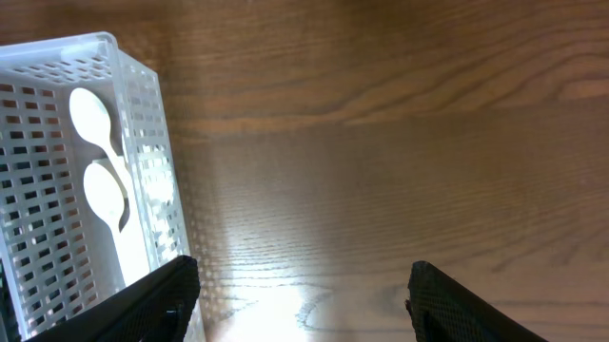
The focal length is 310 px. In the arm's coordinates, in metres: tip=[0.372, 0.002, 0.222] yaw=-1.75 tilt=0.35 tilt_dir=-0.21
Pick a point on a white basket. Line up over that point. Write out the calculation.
White basket: at (58, 252)
Going straight down, the gripper lands at: (299, 186)
Error right in the picture ≈ -0.230 m
Error up in the picture ≈ -0.060 m
Picture right, in the arm's axes = (cos(yaw), sin(yaw)) = (cos(-1.75), sin(-1.75)) = (-0.178, -0.984)
Picture up, in the arm's axes = (-sin(yaw), cos(yaw)) = (0.984, -0.178)
Move = error right × picture right + error up × picture up = -0.230 × (-0.178, -0.984) + (-0.060) × (0.984, -0.178) = (-0.018, 0.237) m
Target = tip + move = (0.372, 0.002) + (-0.018, 0.237) = (0.354, 0.239) m
Distance to move = √((-0.018)² + 0.237²) = 0.238 m
Lined up before moving (within 0.02 m)? 0.238 ≥ 0.02, so no
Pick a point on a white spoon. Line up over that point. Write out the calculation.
White spoon: at (102, 190)
Going straight down, the gripper lands at: (299, 186)
Error right in the picture ≈ -0.202 m
Error up in the picture ≈ -0.004 m
Picture right, in the arm's axes = (cos(yaw), sin(yaw)) = (cos(-1.75), sin(-1.75)) = (-0.178, -0.984)
Picture up, in the arm's axes = (-sin(yaw), cos(yaw)) = (0.984, -0.178)
Move = error right × picture right + error up × picture up = -0.202 × (-0.178, -0.984) + (-0.004) × (0.984, -0.178) = (0.032, 0.199) m
Target = tip + move = (0.372, 0.002) + (0.032, 0.199) = (0.404, 0.201) m
Distance to move = √(0.032² + 0.199²) = 0.202 m
Lined up before moving (within 0.02 m)? 0.202 ≥ 0.02, so no
